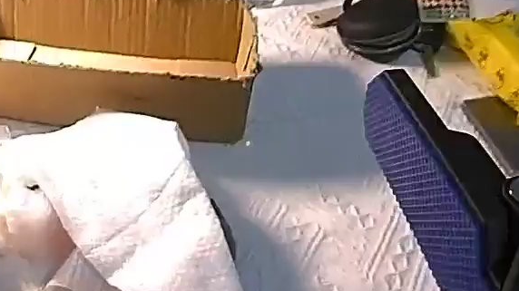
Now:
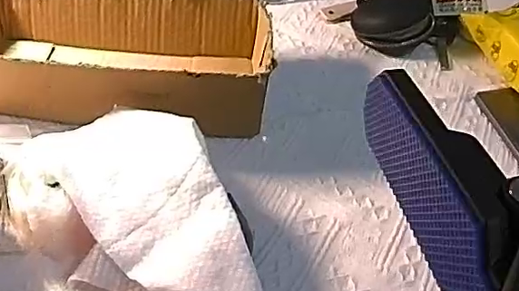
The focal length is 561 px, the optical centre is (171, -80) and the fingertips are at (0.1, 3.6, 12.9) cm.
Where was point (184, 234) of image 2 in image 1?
[166, 240]
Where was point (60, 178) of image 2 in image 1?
[39, 180]
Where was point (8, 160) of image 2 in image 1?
out of view
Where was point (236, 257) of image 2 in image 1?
[219, 265]
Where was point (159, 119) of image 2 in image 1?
[141, 122]
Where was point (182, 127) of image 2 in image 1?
[165, 131]
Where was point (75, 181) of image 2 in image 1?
[55, 185]
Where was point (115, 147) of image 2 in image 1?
[97, 150]
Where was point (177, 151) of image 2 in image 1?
[159, 156]
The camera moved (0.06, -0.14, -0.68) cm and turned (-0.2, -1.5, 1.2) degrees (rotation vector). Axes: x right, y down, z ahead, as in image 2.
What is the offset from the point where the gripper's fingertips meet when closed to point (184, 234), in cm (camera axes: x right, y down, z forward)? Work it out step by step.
In image 1: (166, 240)
Lens distortion: too large to triangulate
Depth by eye ≈ 28.6 cm
Right of the camera ≈ 0.8 cm
Down from the camera ≈ 18.1 cm
Offset = (right, down, depth) − fingertips = (0.8, 18.1, 28.6) − (0.1, 3.6, 12.9) = (0.7, 14.5, 15.7) cm
Would closing now pinch that exact spot? no
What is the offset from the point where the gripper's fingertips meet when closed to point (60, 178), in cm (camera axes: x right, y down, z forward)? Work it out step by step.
In image 1: (39, 180)
Lens distortion: too large to triangulate
Depth by eye ≈ 31.7 cm
Right of the camera ≈ -6.9 cm
Down from the camera ≈ 16.0 cm
Offset = (right, down, depth) − fingertips = (-6.9, 16.0, 31.7) − (0.1, 3.6, 12.9) = (-7.0, 12.4, 18.8) cm
Would closing now pinch that exact spot? no
